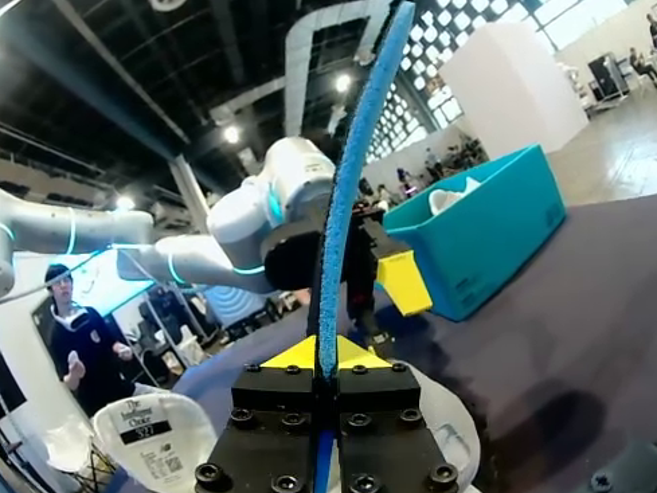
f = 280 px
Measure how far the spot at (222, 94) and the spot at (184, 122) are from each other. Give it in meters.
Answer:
1.14 metres
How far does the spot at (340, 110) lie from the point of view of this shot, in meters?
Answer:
7.82 metres
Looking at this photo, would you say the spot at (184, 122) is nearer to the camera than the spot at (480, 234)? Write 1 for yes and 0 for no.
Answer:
0
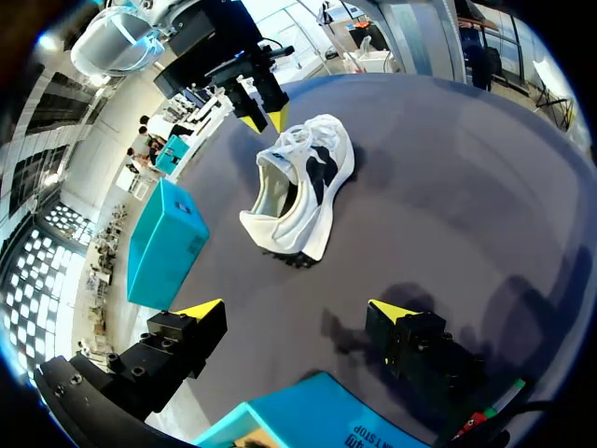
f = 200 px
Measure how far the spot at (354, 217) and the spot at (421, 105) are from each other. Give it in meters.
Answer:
0.29 metres
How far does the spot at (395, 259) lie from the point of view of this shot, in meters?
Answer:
0.23 metres
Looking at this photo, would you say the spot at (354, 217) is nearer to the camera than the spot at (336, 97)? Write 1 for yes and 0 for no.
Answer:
1
